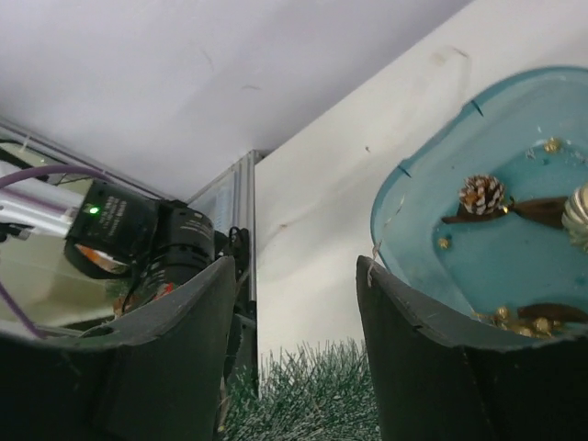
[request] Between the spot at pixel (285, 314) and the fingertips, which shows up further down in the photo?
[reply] The spot at pixel (285, 314)
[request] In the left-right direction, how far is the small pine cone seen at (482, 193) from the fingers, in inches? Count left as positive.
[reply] -7.7
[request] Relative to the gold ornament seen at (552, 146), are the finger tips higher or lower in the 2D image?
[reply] Lower
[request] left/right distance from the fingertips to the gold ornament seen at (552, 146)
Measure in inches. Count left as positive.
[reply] -10.8
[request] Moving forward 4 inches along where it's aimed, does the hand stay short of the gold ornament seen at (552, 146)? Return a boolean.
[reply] True
